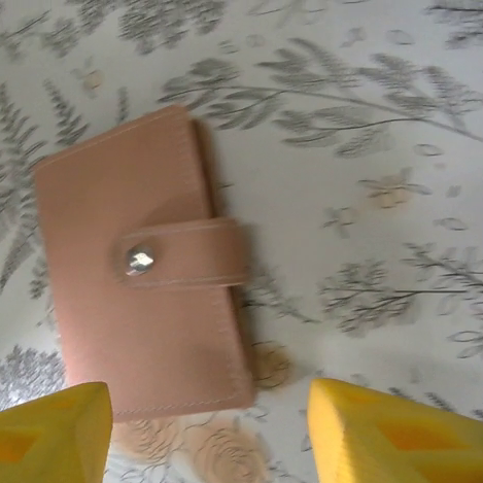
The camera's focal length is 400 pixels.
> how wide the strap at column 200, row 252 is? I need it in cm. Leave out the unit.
2.1
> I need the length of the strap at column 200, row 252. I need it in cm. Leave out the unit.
4.4
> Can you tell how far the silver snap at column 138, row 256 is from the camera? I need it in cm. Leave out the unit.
13.4
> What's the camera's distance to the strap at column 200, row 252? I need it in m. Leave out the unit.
0.128
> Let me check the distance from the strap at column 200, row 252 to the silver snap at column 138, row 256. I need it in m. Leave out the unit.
0.022
